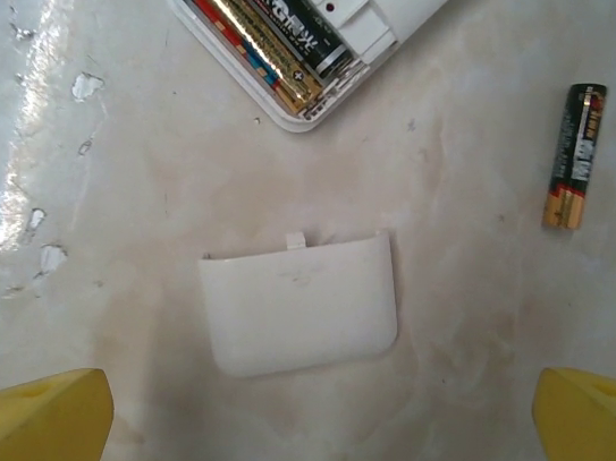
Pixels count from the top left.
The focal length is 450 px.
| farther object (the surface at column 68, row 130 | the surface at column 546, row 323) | the surface at column 546, row 323 |
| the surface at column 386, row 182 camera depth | 0.13 m |
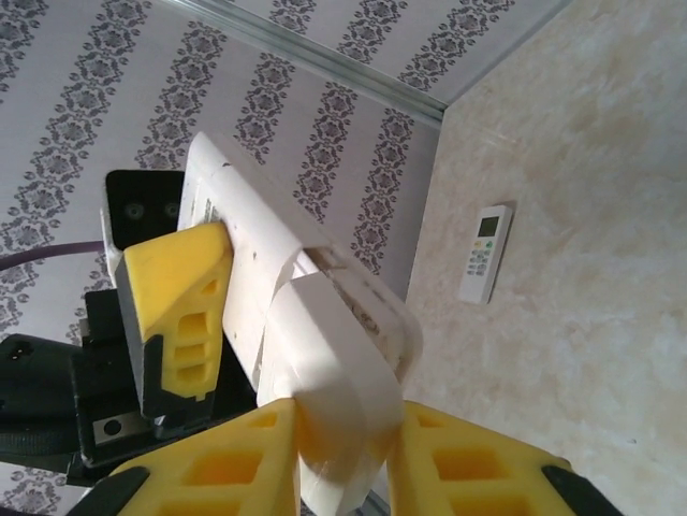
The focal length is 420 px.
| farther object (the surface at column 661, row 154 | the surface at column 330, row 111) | the surface at column 330, row 111 |
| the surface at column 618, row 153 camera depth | 0.41 m |
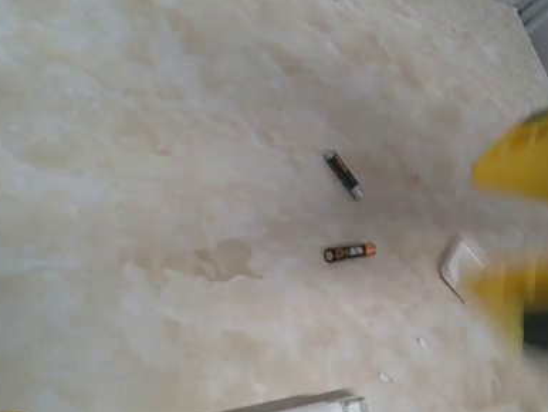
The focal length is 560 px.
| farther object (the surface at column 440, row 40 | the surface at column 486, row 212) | the surface at column 440, row 40 |
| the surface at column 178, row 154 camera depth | 0.35 m |
